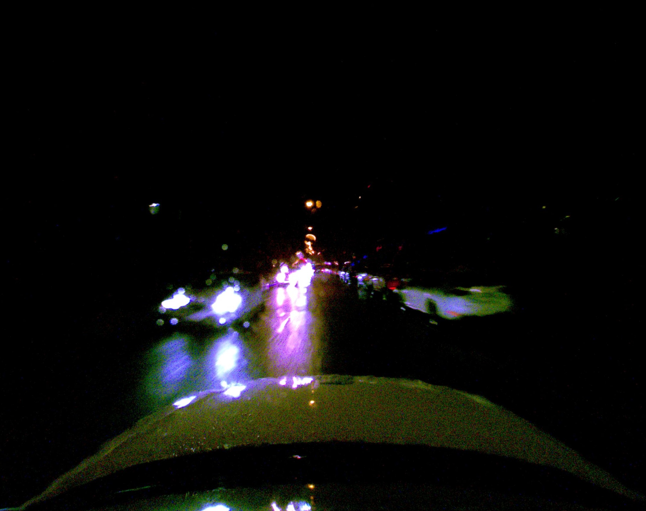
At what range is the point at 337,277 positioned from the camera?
130ft

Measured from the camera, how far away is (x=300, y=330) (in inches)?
276

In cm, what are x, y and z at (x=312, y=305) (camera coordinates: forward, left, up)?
(1156, 40, -198)

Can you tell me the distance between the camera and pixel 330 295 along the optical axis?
15.7m

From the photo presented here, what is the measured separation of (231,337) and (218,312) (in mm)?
753

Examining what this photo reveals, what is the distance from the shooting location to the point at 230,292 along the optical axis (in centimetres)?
802

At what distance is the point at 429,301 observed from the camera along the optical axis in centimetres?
755

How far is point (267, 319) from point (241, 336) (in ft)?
6.97

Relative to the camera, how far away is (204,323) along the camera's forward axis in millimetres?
7495

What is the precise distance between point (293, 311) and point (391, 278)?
4845 mm

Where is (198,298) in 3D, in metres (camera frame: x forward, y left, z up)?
(7.63, 3.29, -1.13)

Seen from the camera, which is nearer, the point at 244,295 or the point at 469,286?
the point at 469,286

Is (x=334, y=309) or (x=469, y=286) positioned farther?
(x=334, y=309)

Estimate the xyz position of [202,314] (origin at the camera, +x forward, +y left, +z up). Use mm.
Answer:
(7521, 3144, -1519)

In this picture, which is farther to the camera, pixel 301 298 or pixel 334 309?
pixel 301 298

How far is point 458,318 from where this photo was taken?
6.49m

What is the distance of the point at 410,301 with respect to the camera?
30.0 ft

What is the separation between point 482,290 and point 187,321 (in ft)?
23.7

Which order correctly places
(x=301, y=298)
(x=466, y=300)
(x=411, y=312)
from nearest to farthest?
1. (x=466, y=300)
2. (x=411, y=312)
3. (x=301, y=298)

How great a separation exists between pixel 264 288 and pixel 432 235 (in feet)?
119

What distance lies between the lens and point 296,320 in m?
8.21

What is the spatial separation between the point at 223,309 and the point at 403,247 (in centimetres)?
3724

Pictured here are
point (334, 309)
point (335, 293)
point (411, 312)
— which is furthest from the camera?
point (335, 293)
